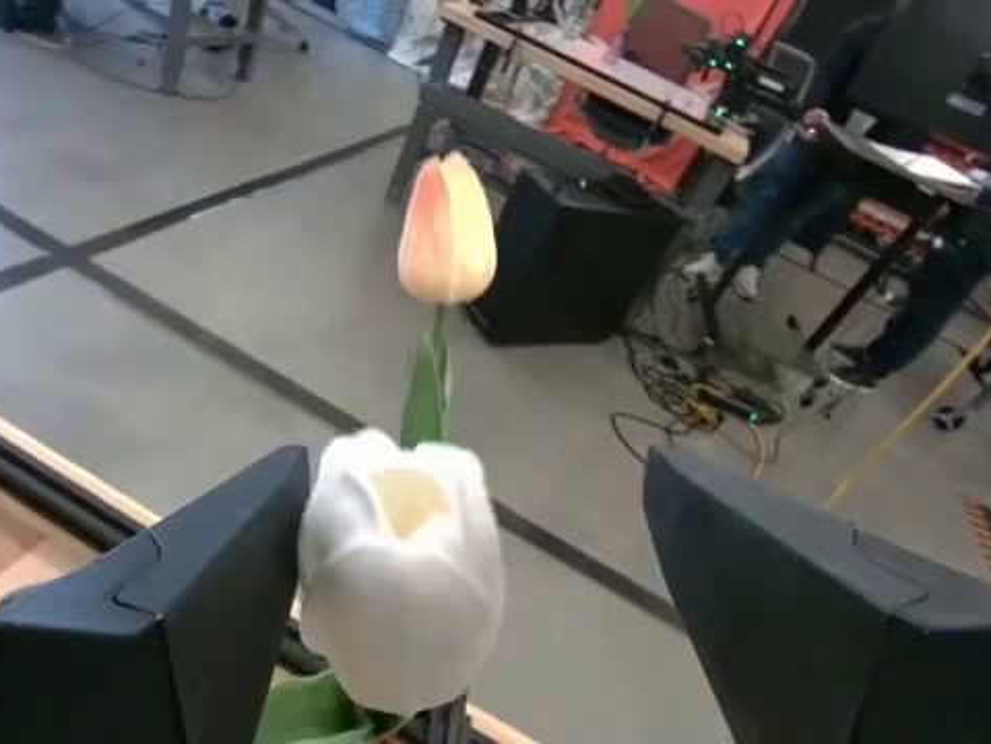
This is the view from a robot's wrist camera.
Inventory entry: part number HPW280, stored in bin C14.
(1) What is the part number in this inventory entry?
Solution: HPW280
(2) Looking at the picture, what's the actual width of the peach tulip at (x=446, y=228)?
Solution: 2.9 cm
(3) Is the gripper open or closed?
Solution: It is open
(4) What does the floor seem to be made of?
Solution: Smooth grey concrete
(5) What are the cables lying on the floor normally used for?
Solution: They are normally used to carry power or data to equipment.
